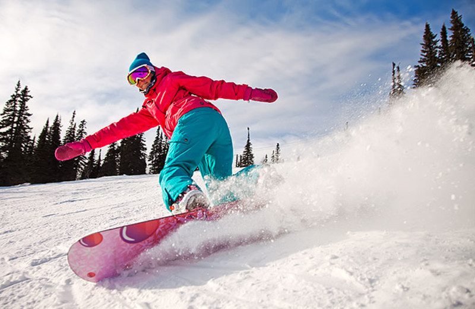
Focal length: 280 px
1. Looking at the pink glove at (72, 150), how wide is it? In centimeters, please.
11.1 centimeters.
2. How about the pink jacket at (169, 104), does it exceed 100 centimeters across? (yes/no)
No.
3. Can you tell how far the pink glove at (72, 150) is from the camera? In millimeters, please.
2033 millimeters.
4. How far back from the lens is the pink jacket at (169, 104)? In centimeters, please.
181.2 centimeters.
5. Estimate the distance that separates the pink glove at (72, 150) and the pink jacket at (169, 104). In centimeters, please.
85.7 centimeters.
